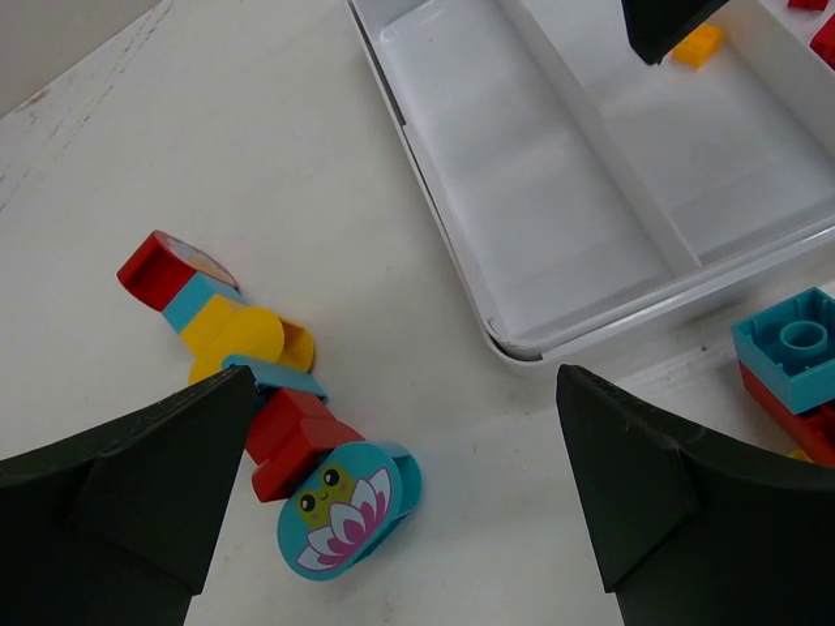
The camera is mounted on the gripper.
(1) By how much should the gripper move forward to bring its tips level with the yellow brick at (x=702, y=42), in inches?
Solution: Looks like 6.9 in.
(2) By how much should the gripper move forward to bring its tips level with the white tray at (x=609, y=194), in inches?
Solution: Looks like 4.7 in.
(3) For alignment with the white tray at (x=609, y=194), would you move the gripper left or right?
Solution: Right, I think.
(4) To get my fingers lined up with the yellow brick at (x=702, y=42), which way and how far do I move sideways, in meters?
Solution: 0.142 m to the right to line up with the yellow brick at (x=702, y=42).
